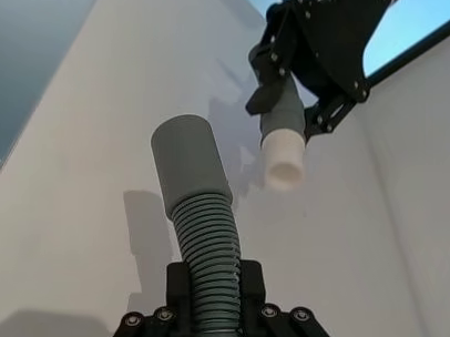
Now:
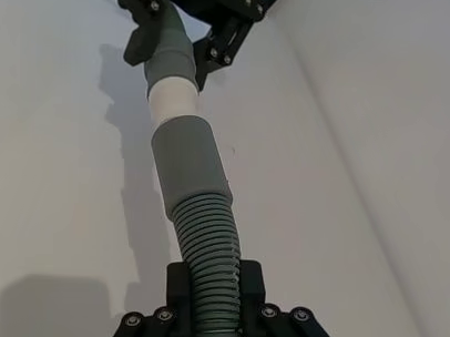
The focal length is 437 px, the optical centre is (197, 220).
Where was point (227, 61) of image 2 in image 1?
[329, 129]
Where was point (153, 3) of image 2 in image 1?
[281, 70]
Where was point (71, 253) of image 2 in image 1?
[161, 260]
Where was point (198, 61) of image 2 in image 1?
[307, 123]
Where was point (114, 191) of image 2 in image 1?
hidden
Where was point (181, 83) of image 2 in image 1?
[293, 136]
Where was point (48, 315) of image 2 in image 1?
[135, 305]
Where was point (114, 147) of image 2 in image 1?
hidden
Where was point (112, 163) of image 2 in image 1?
hidden
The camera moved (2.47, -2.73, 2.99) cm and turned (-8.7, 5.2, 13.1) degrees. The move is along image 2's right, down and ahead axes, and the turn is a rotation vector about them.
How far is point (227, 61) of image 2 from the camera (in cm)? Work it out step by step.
Same point in image 1: (329, 129)
Lens distortion: small
With the camera's turn undone = (329, 129) rotated by (8.7, -5.2, -13.1) degrees = (260, 36)
Shift in x = 260 - 227 = 33 px
Pixels from centre = 260 - 197 = 63 px
Depth = (focal length * move right - pixels from centre * move ahead) / shift = (437 * 2.47 - 63 * 2.99) / 33 = (1079.39 - 188.37) / 33 = 891.02 / 33 = 27.0 cm
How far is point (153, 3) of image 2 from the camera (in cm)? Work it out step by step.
Same point in image 1: (281, 70)
Lens distortion: small
With the camera's turn undone = (281, 70) rotated by (8.7, -5.2, -13.1) degrees = (199, -18)
Shift in x = 199 - 153 = 46 px
Pixels from centre = 199 - 197 = 2 px
Depth = (focal length * move right - pixels from centre * move ahead) / shift = (437 * 2.47 - 2 * 2.99) / 46 = (1079.39 - 5.98) / 46 = 1073.41 / 46 = 23.3 cm
